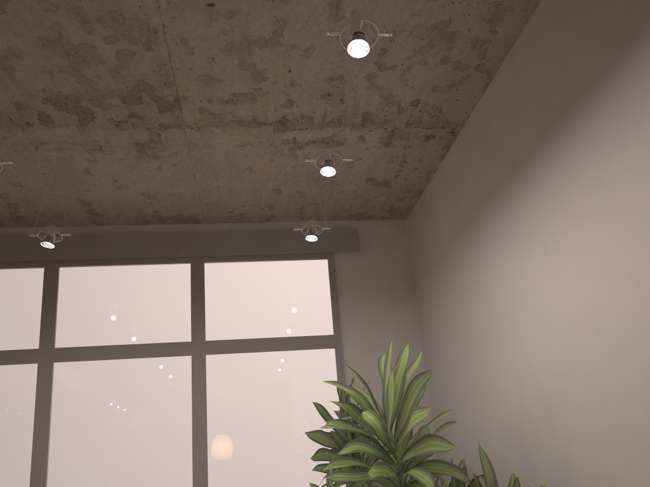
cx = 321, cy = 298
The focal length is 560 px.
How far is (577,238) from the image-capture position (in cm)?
215

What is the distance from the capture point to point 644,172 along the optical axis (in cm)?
177

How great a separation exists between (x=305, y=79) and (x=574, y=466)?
2097 mm

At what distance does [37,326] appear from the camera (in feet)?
12.7

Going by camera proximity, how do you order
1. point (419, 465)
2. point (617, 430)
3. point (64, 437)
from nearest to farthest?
point (617, 430)
point (419, 465)
point (64, 437)

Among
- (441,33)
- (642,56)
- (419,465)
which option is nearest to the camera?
(642,56)

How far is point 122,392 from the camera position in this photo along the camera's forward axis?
381 cm

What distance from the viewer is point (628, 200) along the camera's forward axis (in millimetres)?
1858

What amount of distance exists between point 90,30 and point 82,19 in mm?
57

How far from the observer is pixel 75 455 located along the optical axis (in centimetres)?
367

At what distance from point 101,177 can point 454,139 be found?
2.16 meters

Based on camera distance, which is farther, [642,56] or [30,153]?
[30,153]

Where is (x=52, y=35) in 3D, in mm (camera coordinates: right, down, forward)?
(-1116, -1091, 2331)

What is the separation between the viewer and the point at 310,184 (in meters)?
3.75

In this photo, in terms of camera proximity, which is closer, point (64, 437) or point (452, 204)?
point (452, 204)

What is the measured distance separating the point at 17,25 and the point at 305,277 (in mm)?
2418

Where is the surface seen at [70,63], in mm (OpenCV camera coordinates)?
(-1115, -1043, 2493)

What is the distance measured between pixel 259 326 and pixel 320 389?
0.63 meters

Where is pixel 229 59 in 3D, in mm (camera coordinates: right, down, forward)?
(-414, -1083, 2541)

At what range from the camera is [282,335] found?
4.05m

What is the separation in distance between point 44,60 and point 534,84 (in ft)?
7.02

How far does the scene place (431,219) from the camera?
382 centimetres

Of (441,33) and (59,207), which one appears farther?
(59,207)
